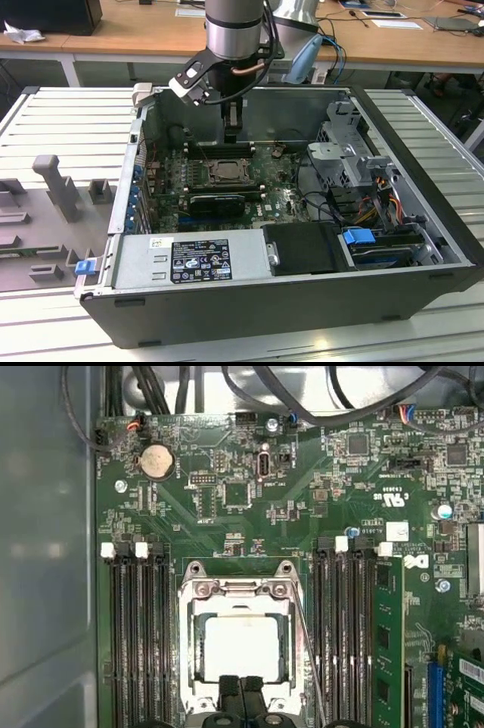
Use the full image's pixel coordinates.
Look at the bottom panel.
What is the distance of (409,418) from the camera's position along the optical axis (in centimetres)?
22.7

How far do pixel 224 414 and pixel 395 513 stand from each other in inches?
4.69

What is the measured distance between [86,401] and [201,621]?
151 mm

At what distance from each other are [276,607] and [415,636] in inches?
3.37

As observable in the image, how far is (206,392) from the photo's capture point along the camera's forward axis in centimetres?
25.8

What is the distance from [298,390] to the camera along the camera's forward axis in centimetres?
25.7

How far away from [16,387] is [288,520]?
0.158m

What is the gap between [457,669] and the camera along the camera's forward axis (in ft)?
0.720

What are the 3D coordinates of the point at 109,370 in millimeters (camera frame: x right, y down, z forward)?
(-88, -118, 258)

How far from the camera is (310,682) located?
24.5 centimetres

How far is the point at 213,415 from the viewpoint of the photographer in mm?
244

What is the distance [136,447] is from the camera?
24.5 centimetres

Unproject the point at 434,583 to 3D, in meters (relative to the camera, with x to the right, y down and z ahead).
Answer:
(0.114, 0.022, 0.245)

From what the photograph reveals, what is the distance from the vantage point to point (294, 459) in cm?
24.4
